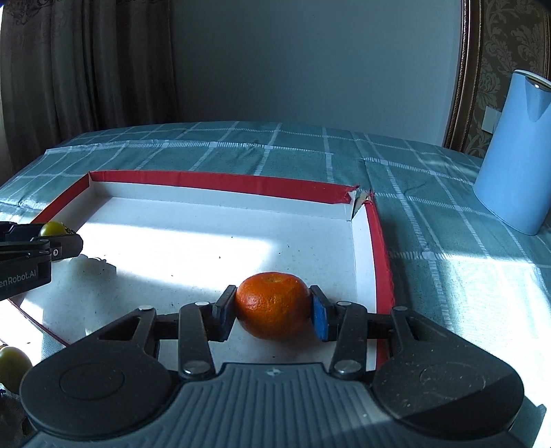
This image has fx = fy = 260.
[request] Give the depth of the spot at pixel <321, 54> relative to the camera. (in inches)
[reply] 31.3 inches
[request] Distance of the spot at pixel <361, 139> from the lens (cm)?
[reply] 45.4 centimeters
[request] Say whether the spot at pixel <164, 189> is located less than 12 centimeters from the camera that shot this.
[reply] no
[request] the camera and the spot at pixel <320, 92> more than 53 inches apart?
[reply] no
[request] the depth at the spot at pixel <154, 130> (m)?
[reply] 0.491 meters
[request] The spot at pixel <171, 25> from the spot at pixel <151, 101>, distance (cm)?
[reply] 41.7 centimeters
